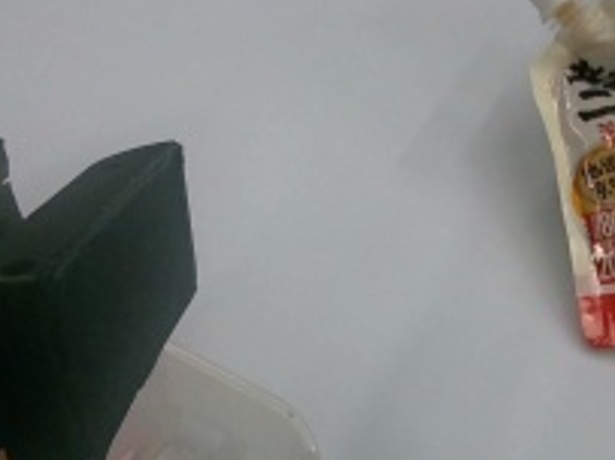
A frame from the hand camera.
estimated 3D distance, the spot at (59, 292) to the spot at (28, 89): 31.7 cm
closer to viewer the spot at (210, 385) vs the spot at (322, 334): the spot at (210, 385)
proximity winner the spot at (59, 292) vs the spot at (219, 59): the spot at (59, 292)
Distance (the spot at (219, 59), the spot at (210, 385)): 22.7 cm
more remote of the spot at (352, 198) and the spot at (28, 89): the spot at (28, 89)
